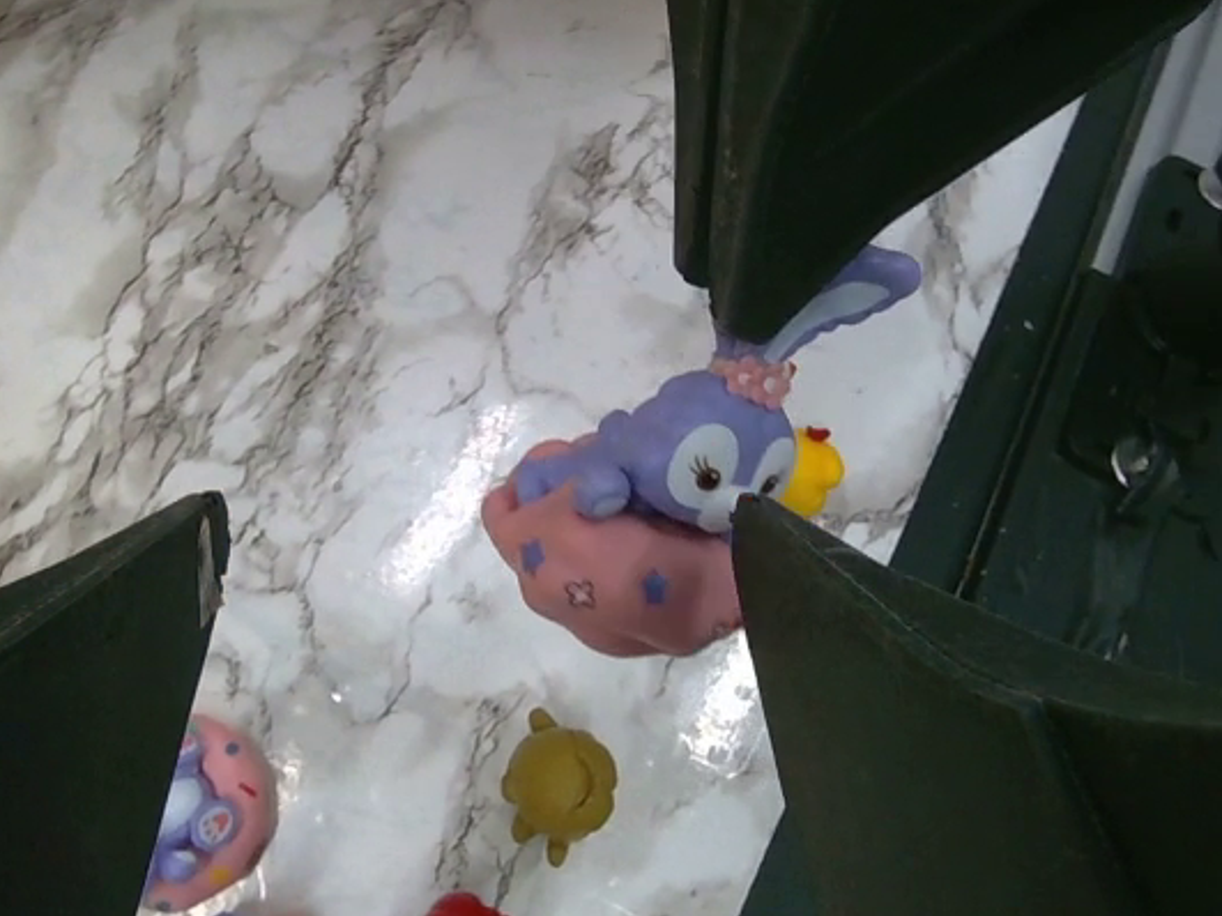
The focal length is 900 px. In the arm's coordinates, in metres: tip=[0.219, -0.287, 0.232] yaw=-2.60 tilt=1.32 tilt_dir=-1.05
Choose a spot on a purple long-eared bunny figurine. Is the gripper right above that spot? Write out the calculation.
Purple long-eared bunny figurine: at (709, 443)
Spot straight below the gripper: (457, 693)
Gap right in the picture ≈ 0.041 m
Gap up in the picture ≈ 0.014 m
Picture right, in the arm's axes = (cos(yaw), sin(yaw)) = (cos(-2.60), sin(-2.60)) = (-0.857, -0.516)
Picture up, in the arm's axes = (-sin(yaw), cos(yaw)) = (0.516, -0.857)
Move = gap right × picture right + gap up × picture up = 0.041 × (-0.857, -0.516) + 0.014 × (0.516, -0.857) = (-0.028, -0.033) m
Target = tip + move = (0.219, -0.287) + (-0.028, -0.033) = (0.191, -0.320) m
Length of the move = √((-0.028)² + (-0.033)²) = 0.043 m
Lined up (within 0.02 m)? 0.043 ≥ 0.02, so no
